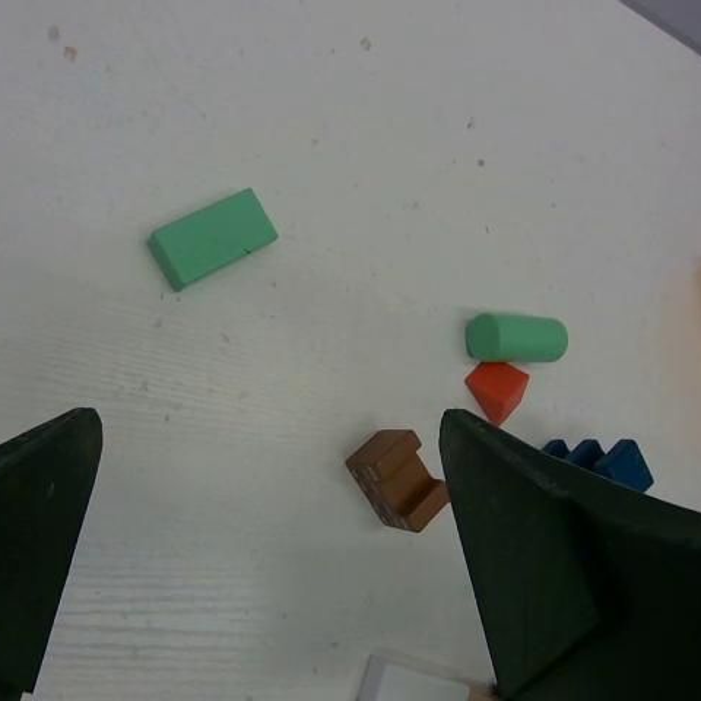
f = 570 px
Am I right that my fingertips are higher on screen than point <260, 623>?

Yes.

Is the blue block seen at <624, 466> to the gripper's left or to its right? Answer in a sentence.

The blue block seen at <624, 466> lies to the gripper's right.

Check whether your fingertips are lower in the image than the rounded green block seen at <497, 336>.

Yes.

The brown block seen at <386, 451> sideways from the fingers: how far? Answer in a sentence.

Taken left-right from the claw, the brown block seen at <386, 451> is located 54 millimetres right.

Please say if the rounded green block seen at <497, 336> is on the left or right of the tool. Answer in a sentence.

Aligning the TCP with the rounded green block seen at <497, 336> requires a shift to the right.

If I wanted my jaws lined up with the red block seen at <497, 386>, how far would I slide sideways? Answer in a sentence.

The lateral offset of the red block seen at <497, 386> from the gripper fingertips is 132 millimetres right.

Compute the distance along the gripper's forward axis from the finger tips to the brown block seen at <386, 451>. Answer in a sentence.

Ignoring sideways offset, the brown block seen at <386, 451> is ahead of the fingertips along the gripper's axis by 75 millimetres.

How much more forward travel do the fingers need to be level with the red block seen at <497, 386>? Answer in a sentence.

In the pointing direction, the distance still to close between the jaws and the red block seen at <497, 386> is 136 millimetres.

